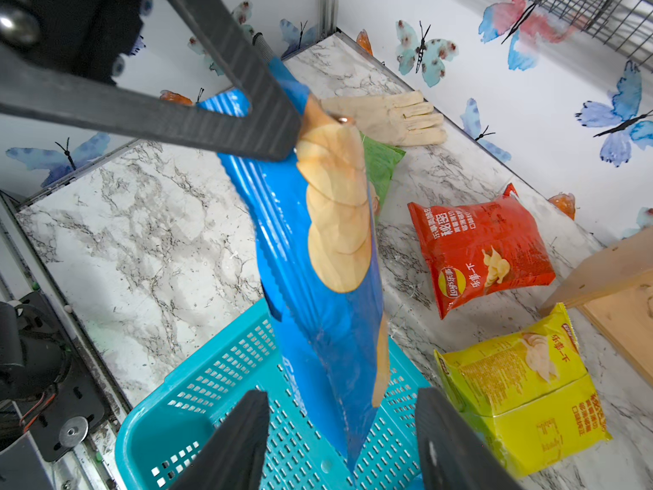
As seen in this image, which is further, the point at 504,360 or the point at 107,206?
the point at 107,206

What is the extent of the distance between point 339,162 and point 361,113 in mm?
555

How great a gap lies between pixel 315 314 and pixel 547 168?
0.626 meters

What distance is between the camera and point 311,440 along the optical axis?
359 millimetres

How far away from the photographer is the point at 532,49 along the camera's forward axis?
1.480 feet

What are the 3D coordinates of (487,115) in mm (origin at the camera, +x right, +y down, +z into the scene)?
(322, -240, 558)

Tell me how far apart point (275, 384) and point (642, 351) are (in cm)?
48.0

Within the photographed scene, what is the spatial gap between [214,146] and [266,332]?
0.992ft

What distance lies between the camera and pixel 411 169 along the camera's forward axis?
54.3 centimetres

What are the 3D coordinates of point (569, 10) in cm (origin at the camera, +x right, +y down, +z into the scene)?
(34.4, -30.9, 39.3)

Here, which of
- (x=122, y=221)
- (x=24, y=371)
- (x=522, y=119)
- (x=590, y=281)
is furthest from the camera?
(x=522, y=119)

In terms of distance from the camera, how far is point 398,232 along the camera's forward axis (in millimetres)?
488

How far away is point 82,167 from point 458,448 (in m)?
0.717

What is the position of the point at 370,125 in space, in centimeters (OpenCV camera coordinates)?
(9.0, -22.3, 57.3)

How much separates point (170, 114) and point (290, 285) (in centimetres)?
5.1

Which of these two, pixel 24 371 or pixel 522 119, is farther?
pixel 522 119

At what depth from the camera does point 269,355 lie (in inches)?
15.31

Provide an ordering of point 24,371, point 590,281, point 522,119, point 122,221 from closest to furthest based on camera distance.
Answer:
point 24,371 → point 590,281 → point 122,221 → point 522,119

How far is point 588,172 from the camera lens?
48.0 centimetres

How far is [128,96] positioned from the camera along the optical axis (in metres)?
0.065

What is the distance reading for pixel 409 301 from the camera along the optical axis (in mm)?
443

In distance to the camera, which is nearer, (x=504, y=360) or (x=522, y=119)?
(x=504, y=360)

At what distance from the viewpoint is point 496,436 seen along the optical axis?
32.1cm
